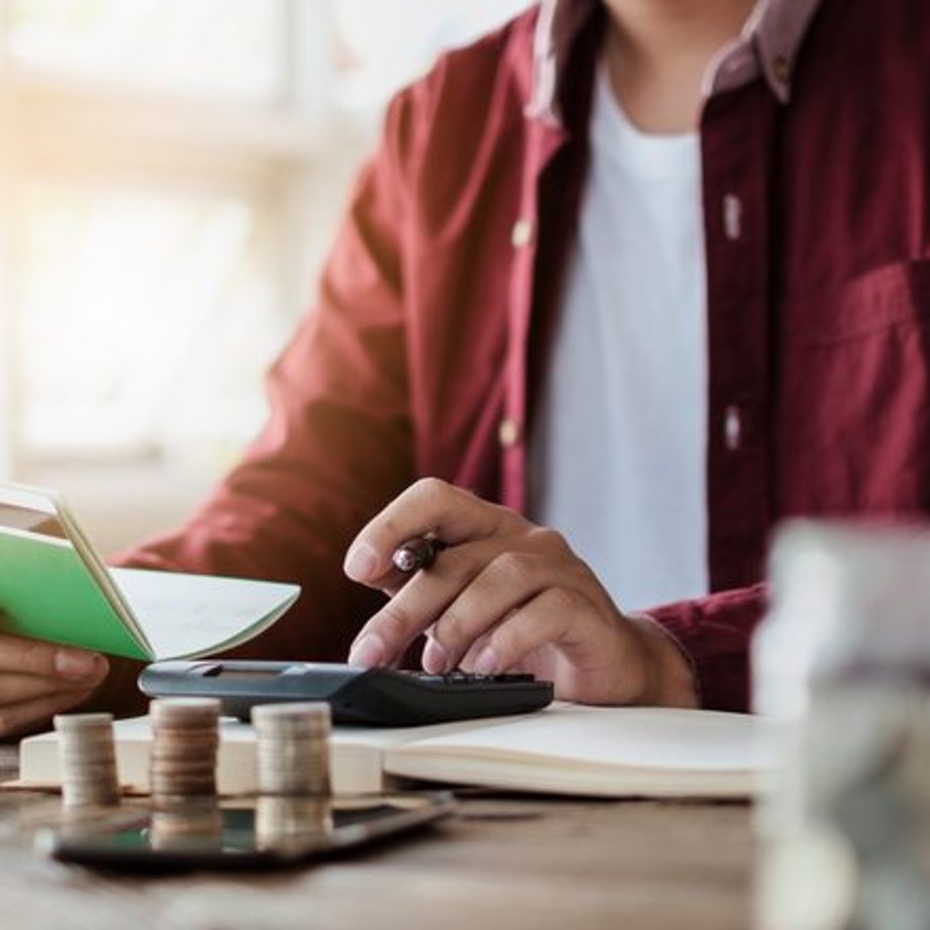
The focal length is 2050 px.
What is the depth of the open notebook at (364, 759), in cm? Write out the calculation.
Opposite edges: (18, 750), (761, 750)
Physical span across the line of sight ≈ 37.9 cm
Apparent span = 761 - 18 = 743 px
Depth = focal length * physical span / apparent span = 2050 * 37.9 / 743 = 104.6 cm
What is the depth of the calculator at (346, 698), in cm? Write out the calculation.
Opposite edges: (139, 682), (548, 706)
Physical span across the line of sight ≈ 22.7 cm
Apparent span = sqrt((548 - 139)^2 + (706 - 682)^2) = 410 px
Depth = focal length * physical span / apparent span = 2050 * 22.7 / 410 = 113.5 cm
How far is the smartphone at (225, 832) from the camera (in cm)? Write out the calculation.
Opposite edges: (43, 837), (427, 830)
Physical span across the line of sight ≈ 15.9 cm
Apparent span = sqrt((427 - 43)^2 + (837 - 830)^2) = 384 px
Depth = focal length * physical span / apparent span = 2050 * 15.9 / 384 = 84.9 cm
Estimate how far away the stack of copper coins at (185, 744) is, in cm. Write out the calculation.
Opposite edges: (183, 697), (183, 801)
Physical span across the line of sight ≈ 4.9 cm
Apparent span = 801 - 697 = 104 px
Depth = focal length * physical span / apparent span = 2050 * 4.9 / 104 = 96.6 cm
